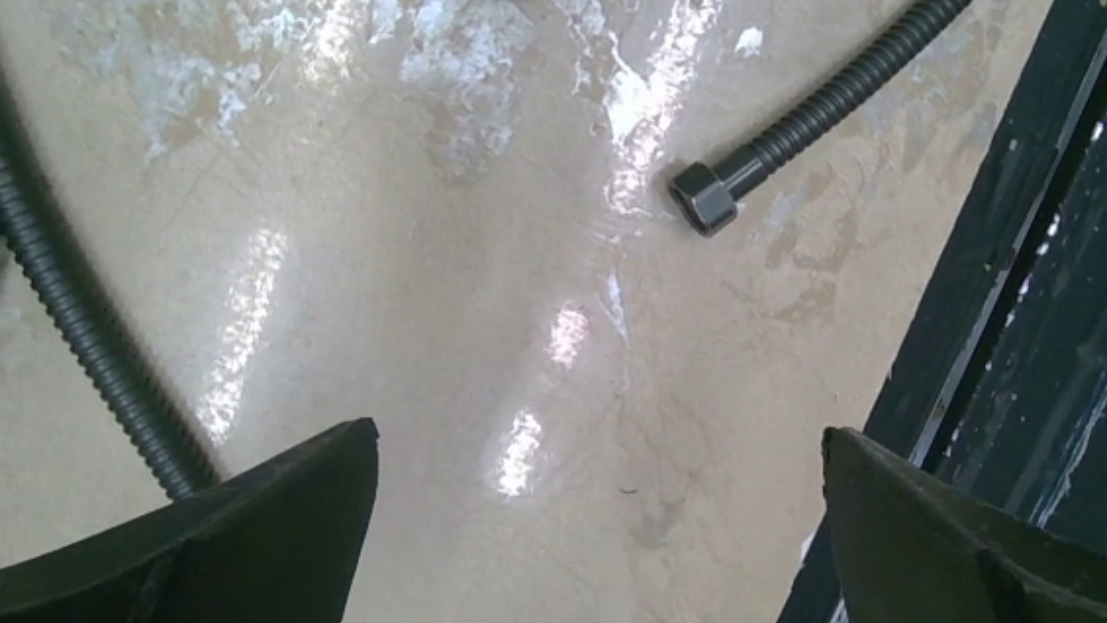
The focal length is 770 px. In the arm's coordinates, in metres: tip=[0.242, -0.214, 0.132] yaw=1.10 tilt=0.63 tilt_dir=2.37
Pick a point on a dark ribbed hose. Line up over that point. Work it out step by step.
Dark ribbed hose: at (42, 239)
Spot straight below the gripper: (534, 302)
Gap right in the picture ≈ -0.138 m
Gap up in the picture ≈ 0.027 m
Picture right, in the arm's axes = (cos(yaw), sin(yaw)) = (cos(1.10), sin(1.10)) = (0.454, 0.891)
Picture up, in the arm's axes = (-sin(yaw), cos(yaw)) = (-0.891, 0.454)
Move = gap right · picture right + gap up · picture up = -0.138 · (0.454, 0.891) + 0.027 · (-0.891, 0.454) = (-0.087, -0.111) m
Target = tip + move = (0.242, -0.214) + (-0.087, -0.111) = (0.155, -0.325) m
Distance to move = √((-0.087)² + (-0.111)²) = 0.141 m
Lined up to begin with (within 0.02 m)? 0.141 ≥ 0.02, so no
